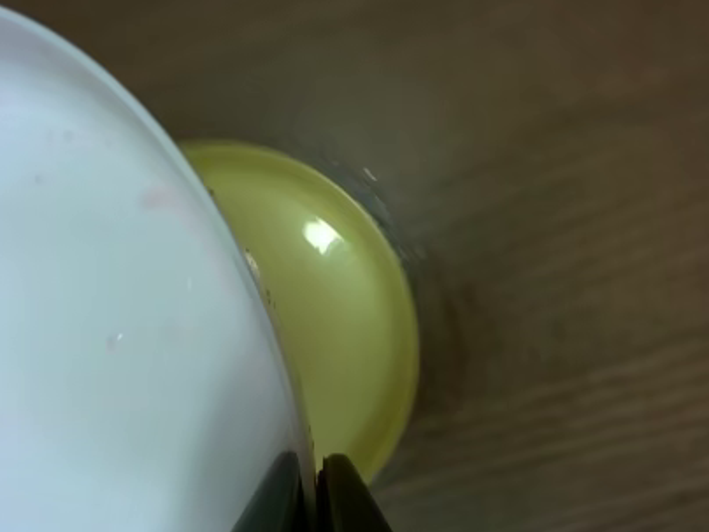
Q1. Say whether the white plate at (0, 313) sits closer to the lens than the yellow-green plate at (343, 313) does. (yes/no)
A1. yes

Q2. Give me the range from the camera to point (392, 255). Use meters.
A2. I'd say 0.27 meters.

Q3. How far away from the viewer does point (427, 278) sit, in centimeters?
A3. I'd estimate 28 centimeters.

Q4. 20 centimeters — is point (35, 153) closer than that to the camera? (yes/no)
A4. yes

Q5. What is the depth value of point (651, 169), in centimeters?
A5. Approximately 28 centimeters.

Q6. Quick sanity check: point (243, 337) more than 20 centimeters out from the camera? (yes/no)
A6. no

